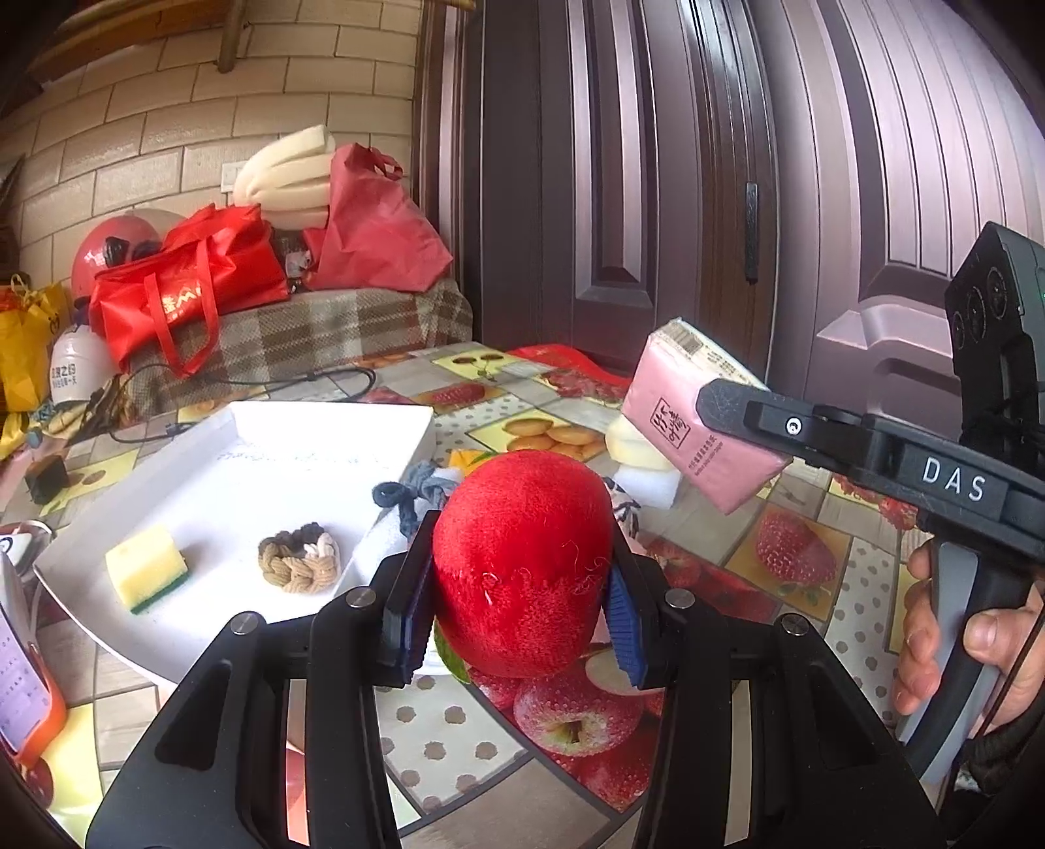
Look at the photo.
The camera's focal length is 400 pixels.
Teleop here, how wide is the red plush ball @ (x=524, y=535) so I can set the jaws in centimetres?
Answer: About 4.2 cm.
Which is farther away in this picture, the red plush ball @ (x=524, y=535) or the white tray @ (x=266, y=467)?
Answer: The white tray.
